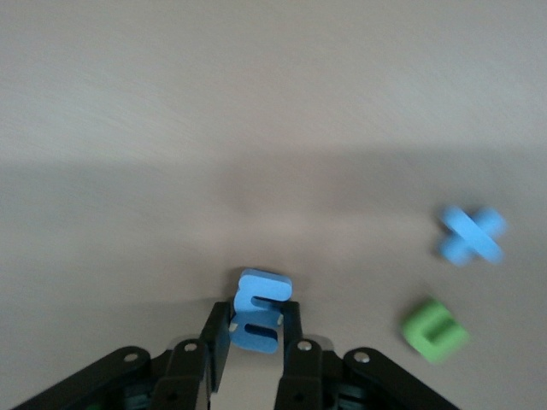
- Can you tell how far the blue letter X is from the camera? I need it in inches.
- It's about 5.9 inches away.
